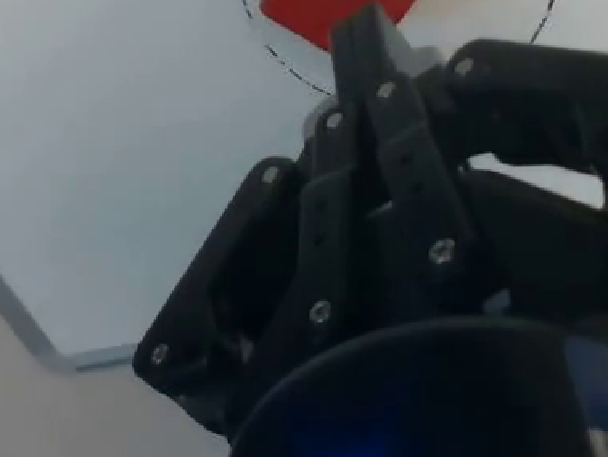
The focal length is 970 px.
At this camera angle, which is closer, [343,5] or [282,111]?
[343,5]

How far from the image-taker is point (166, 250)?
21.20 inches

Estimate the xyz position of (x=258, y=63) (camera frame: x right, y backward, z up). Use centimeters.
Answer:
(-2.1, -45.1, 7.7)

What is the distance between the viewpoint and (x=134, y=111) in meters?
0.477

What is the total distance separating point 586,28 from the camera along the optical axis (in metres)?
0.422

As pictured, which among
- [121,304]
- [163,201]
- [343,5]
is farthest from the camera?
[121,304]

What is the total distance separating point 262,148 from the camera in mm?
483

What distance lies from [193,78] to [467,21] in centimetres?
12.9

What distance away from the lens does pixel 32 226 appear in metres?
0.538

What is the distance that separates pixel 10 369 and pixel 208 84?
0.892 feet

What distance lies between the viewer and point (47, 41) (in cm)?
45.6

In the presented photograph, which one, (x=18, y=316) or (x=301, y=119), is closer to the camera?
(x=301, y=119)

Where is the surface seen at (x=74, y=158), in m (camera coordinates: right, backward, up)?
(-0.119, -0.501, 0.036)

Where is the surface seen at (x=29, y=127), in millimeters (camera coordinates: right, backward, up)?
(-140, -491, 51)

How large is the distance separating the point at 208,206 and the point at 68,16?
0.124 meters

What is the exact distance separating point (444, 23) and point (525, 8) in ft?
0.111

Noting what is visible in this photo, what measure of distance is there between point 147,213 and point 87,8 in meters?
0.123

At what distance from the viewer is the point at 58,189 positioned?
0.516m

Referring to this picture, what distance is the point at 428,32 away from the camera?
0.431 metres

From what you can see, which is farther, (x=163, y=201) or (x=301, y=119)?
(x=163, y=201)

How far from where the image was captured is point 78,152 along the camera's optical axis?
49.8 centimetres

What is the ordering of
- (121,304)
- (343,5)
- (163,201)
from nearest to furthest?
(343,5), (163,201), (121,304)

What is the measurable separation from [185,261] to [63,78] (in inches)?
5.06
